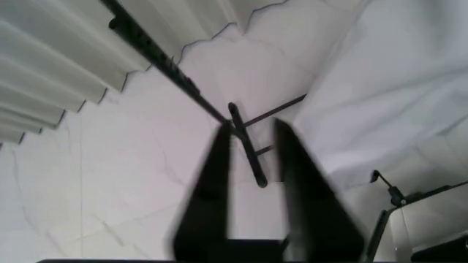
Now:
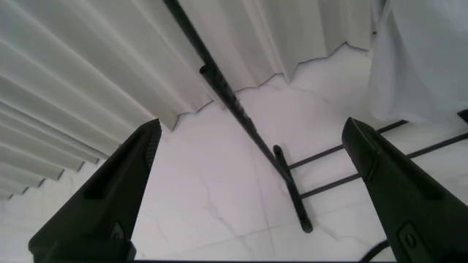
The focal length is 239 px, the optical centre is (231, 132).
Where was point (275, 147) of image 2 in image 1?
[229, 104]
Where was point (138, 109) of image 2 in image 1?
[77, 70]
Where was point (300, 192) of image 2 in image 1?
[256, 149]
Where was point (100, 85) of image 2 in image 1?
[18, 41]
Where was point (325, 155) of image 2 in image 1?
[279, 111]
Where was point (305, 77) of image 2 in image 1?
[261, 27]
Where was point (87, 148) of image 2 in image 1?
[24, 117]
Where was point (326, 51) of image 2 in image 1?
out of view
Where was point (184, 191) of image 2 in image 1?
[140, 156]
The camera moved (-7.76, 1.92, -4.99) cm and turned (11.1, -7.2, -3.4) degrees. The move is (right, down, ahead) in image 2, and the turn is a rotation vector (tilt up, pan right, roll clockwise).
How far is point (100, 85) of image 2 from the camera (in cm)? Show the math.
Match in image 1: (18, 41)
Lens distortion: small
With the camera's turn undone = (18, 41) rotated by (-11.1, 7.2, 3.4) degrees = (79, 87)
Parallax in x = 79 − 100 = -21 px
Pixels from centre = 79 − 231 = -152 px
Depth = (focal length × move right − pixels from centre × move ahead) / parallax = (239 × (-7.76) − (-152) × (-4.99)) / (-21) = (-1854.64 − 758.48) / (-21) = -2613.12 / (-21) = 124.4 cm
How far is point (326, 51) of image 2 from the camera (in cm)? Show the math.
Match in image 1: out of view, so can't triangulate
Depth by eye ≈ 128.7 cm
